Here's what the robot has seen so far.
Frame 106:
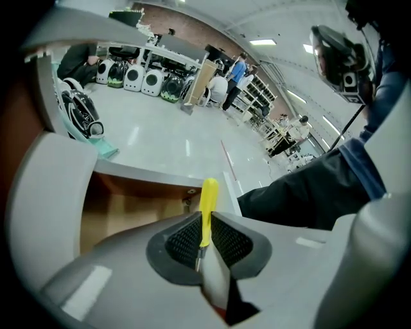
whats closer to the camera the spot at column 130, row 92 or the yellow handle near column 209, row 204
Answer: yellow handle near column 209, row 204
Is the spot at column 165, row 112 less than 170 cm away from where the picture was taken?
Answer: yes
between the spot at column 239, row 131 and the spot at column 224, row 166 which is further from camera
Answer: spot at column 239, row 131
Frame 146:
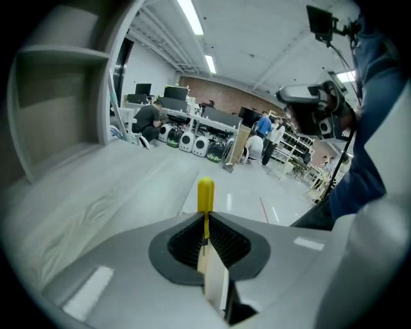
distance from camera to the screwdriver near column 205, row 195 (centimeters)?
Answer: 10
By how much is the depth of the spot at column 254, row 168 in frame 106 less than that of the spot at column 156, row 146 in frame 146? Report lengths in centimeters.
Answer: 31
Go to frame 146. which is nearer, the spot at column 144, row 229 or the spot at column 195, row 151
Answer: spot at column 144, row 229
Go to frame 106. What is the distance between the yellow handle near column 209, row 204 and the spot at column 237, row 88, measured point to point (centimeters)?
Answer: 323
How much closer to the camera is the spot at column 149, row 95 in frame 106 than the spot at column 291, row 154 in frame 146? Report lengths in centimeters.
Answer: 219
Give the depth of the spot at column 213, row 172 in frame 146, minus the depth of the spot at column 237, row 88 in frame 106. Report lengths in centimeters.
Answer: -56
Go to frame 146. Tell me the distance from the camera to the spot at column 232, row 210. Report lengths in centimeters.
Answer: 107
